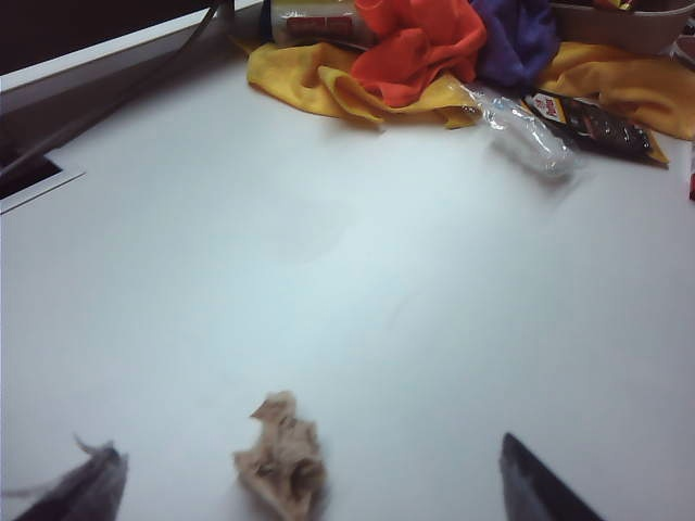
**How far away does the yellow cloth @ (325, 81) sit from the point where this was shot? Answer in centimeters.**
50.5 cm.

**Which of point (191, 272) and the paper ball @ (281, 460) is at the greater distance from the camera?**
Point (191, 272).

**How far back from the lens is point (214, 385)? Answer in centimeters.**
29.6 cm.

**does point (90, 318) exceed 20 cm in distance from the camera
(Y/N)**
Y.

**Which of the two, point (362, 230) or point (226, 130), is further from the camera?**
Point (226, 130).

**In this picture, how far from the camera is point (238, 390)? Answer in centimeters.**
29.6 cm.

